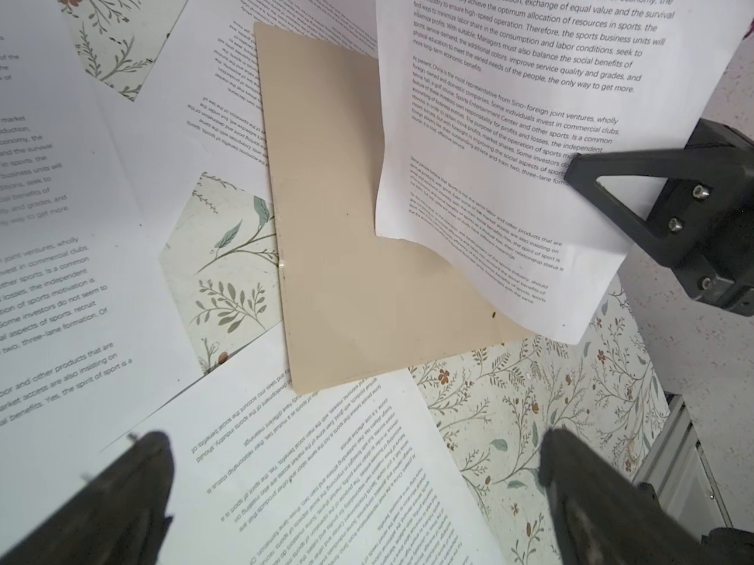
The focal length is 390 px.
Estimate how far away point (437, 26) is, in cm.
25.0
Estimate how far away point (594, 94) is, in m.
0.215
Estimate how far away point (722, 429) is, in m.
0.631
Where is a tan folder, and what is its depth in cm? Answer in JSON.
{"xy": [382, 308], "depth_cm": 35.3}
